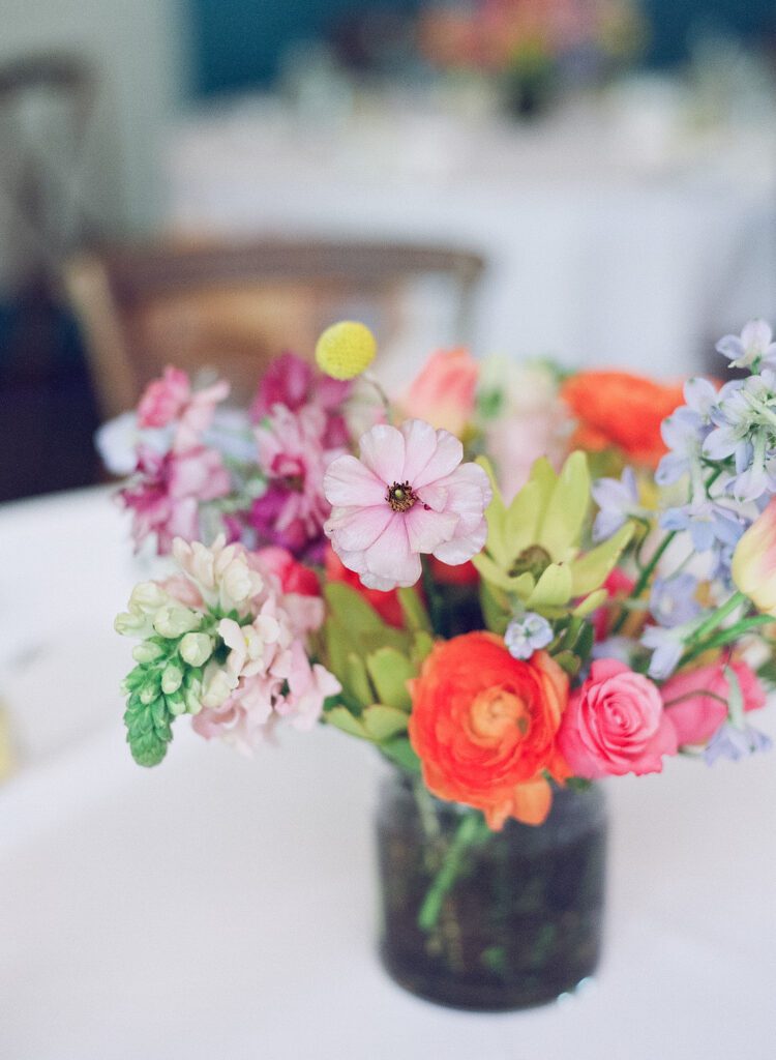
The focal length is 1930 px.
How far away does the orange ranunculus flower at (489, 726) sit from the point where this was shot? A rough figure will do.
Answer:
0.70 metres.
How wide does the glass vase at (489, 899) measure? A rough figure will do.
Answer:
0.09 metres.
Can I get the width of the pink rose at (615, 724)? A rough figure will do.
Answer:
0.04 metres.
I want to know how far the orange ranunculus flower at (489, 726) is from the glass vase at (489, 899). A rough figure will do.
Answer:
0.12 metres.
